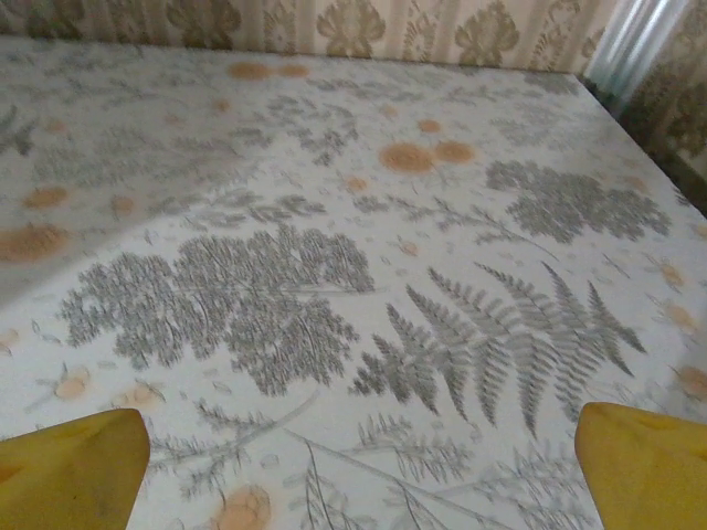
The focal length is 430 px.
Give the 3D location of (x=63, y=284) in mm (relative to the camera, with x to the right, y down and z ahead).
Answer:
(-149, 10, 217)

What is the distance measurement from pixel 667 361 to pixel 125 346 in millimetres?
270

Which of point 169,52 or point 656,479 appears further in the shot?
point 169,52

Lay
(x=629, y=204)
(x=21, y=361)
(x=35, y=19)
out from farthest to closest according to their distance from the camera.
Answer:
(x=35, y=19)
(x=629, y=204)
(x=21, y=361)

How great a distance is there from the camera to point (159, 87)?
1.175ft

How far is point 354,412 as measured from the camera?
187mm

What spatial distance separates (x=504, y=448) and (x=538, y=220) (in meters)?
0.163

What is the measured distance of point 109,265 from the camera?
0.748 feet

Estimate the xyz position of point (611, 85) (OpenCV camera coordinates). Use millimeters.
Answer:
(278, -195, 465)

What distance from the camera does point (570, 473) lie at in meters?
0.178

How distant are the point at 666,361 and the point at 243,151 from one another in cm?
28.9

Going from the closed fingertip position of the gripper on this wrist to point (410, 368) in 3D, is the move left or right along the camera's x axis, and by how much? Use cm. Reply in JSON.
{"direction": "right", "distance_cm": 2.4}

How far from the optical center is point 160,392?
185 mm

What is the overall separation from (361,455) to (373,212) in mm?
152

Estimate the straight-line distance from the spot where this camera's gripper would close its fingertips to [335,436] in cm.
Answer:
9.4

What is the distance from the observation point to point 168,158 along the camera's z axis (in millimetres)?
295

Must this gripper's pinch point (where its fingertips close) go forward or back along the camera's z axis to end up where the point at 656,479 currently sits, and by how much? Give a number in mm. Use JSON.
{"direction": "back", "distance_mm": 23}

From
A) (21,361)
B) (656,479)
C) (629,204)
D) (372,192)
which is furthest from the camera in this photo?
(629,204)

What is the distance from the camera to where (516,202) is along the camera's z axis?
0.301 metres

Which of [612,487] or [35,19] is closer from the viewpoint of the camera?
[612,487]

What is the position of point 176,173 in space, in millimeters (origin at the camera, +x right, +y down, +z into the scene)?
(-120, -60, 284)

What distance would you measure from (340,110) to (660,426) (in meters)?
0.333

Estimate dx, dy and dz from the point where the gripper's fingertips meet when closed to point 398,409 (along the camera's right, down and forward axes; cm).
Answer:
(1.7, 2.8, 9.7)

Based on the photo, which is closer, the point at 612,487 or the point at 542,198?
the point at 612,487

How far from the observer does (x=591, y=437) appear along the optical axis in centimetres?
8.9

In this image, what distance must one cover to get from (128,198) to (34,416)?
138mm

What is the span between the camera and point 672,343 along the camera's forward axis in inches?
9.03
